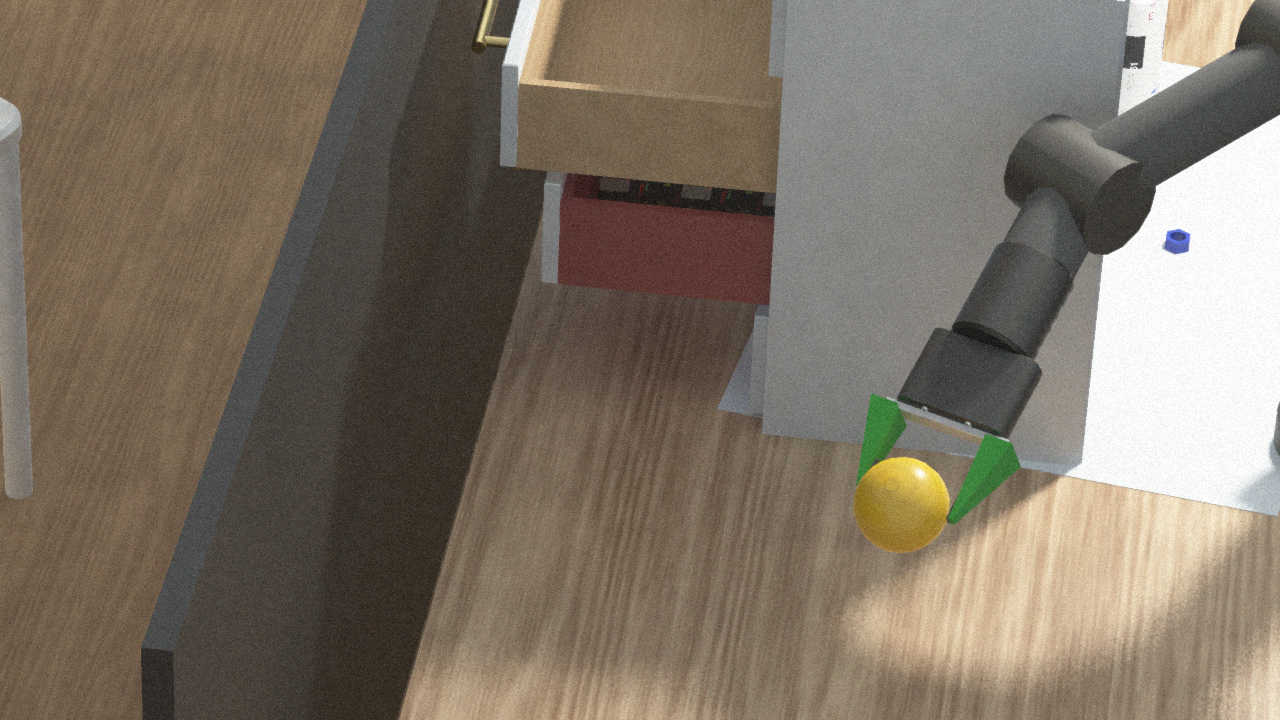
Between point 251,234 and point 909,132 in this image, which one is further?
point 251,234

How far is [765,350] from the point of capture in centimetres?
399.1

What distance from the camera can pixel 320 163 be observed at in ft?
12.01

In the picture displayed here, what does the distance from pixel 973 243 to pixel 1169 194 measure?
445 millimetres

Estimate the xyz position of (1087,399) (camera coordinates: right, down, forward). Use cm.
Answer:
(33.2, 2.9, 397.0)

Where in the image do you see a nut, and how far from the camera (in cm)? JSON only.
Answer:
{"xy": [1177, 241], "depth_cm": 422.8}

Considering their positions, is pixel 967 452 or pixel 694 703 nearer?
pixel 694 703

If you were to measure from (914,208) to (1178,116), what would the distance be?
0.792 feet

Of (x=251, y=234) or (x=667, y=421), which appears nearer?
(x=667, y=421)

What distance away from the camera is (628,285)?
3974 millimetres

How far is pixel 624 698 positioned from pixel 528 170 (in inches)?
41.08

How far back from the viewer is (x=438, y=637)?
3813 mm

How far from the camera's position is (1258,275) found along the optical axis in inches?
165.82

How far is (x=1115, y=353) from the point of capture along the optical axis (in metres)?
4.12

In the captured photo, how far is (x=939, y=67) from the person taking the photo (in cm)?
381.2

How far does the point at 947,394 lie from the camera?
3692 mm

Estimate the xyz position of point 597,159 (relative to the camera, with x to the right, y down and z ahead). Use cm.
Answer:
(-3.1, -14.7, 391.2)

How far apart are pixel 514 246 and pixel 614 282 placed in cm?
71.6
